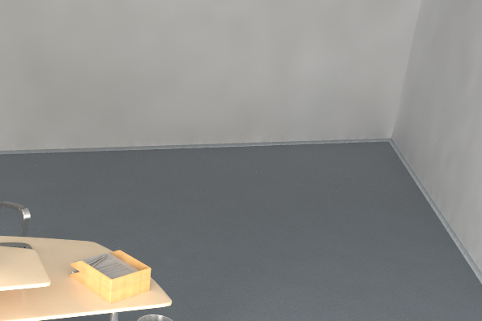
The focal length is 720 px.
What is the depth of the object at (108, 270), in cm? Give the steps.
Edge pixels: (71, 266), (150, 271)
Physical span ≈ 36.4 cm
Span in the image = √((150 − 71)² + (271 − 266)²) = 79 px
Distance = focal length × physical span ÷ span in the image = 720 × 36.4 ÷ 79 = 331.7 cm
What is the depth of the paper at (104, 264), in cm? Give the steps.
Edge pixels: (79, 261), (137, 271)
Physical span ≈ 27.0 cm
Span in the image = √((137 − 79)² + (271 − 261)²) = 59 px
Distance = focal length × physical span ÷ span in the image = 720 × 27.0 ÷ 59 = 329.5 cm
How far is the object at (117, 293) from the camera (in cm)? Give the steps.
Edge pixels: (71, 277), (149, 284)
Physical span ≈ 36.3 cm
Span in the image = √((149 − 71)² + (284 − 277)²) = 78 px
Distance = focal length × physical span ÷ span in the image = 720 × 36.3 ÷ 78 = 335.1 cm
